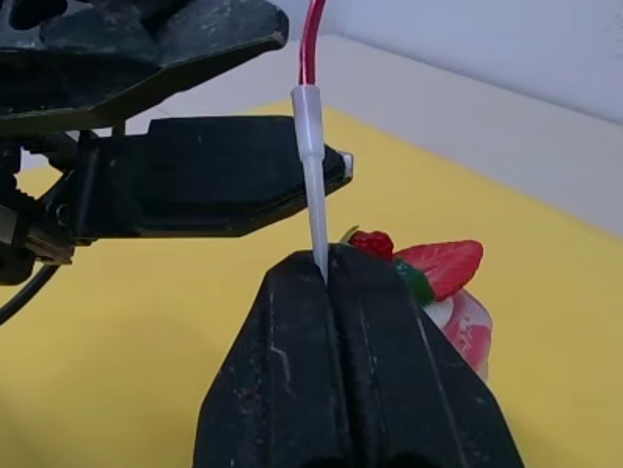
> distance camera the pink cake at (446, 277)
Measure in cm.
23 centimetres
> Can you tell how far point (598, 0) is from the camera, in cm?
66 centimetres
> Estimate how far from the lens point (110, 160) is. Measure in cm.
16 centimetres
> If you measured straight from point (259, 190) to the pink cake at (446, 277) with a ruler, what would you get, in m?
0.11 metres
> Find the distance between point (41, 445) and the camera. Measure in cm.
25 centimetres
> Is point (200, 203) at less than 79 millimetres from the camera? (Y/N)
N
